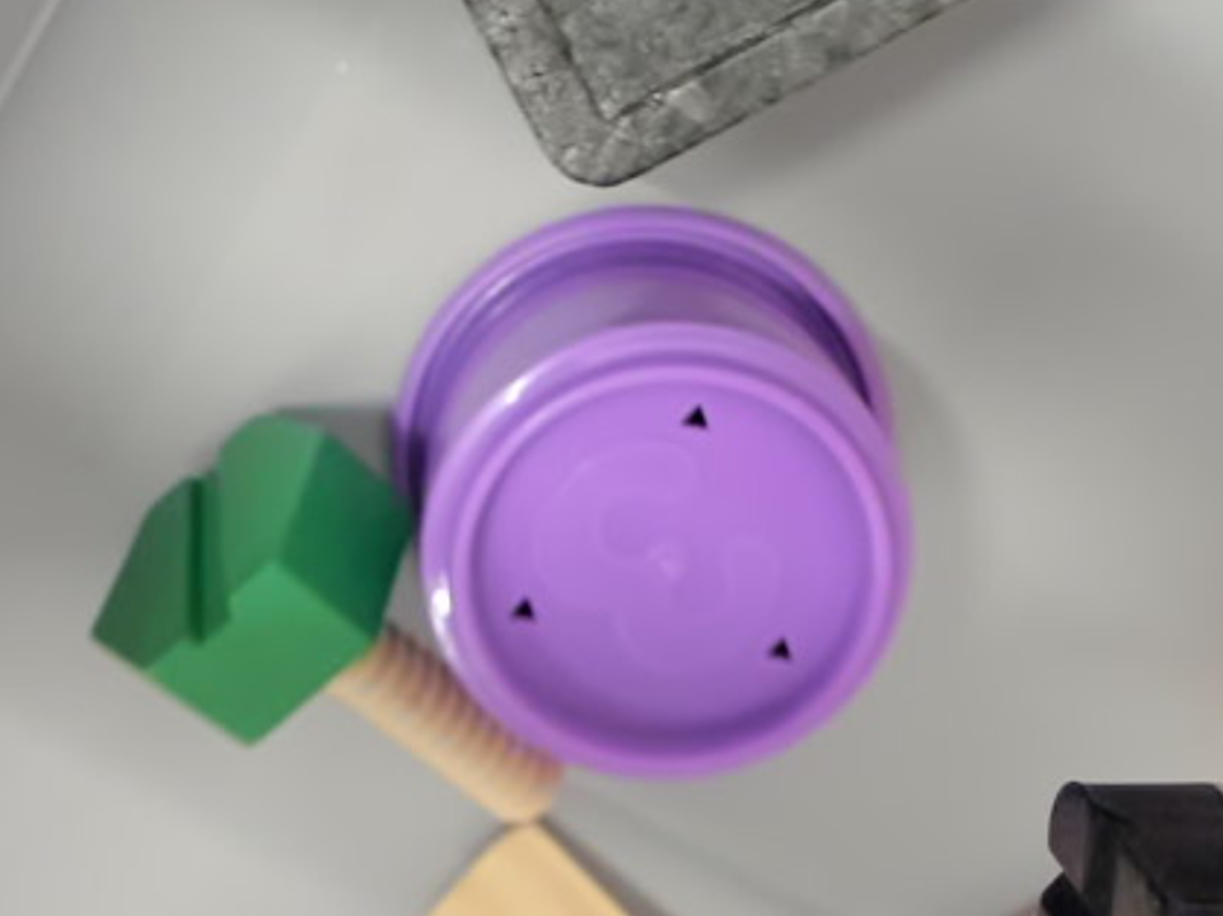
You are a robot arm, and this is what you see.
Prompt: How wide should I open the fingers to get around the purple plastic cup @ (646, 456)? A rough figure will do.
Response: 0.05 meters

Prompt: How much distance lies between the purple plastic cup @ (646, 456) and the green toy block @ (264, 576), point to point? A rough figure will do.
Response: 0.04 meters

